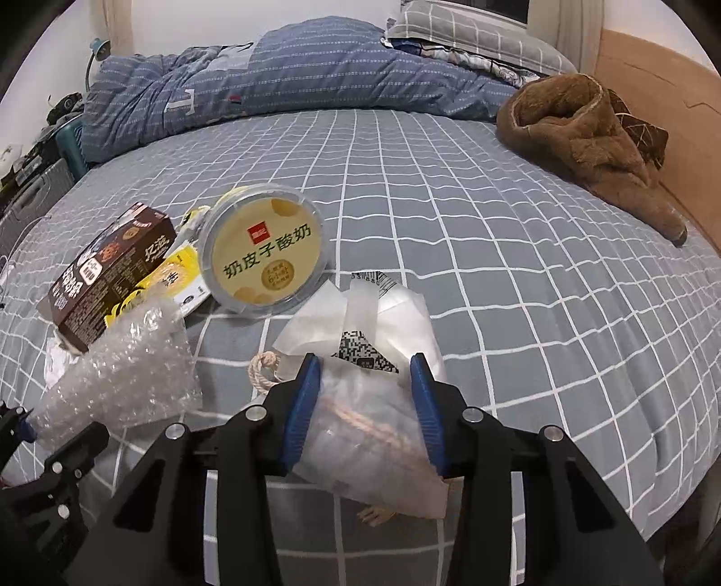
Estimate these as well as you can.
[request] How far does the point at (486, 272) lie from the point of view of this shot, in centimetres? Leave out the unit.
[reply] 21.6
[request] how much further is the point at (355, 95) than the point at (246, 402) from the cam
Use centimetres. Leave out the unit.
[reply] 45.9
[request] Give me the range from the camera to the point at (354, 463). Use centimetres. Leave out the unit.
[reply] 9.4
[request] From where the camera stands, is the point at (220, 219) or the point at (258, 98) closer?
[reply] point at (220, 219)
[request] How far away from the viewer does the point at (586, 270) sit, in centimetres? Leave out the unit.
[reply] 22.1
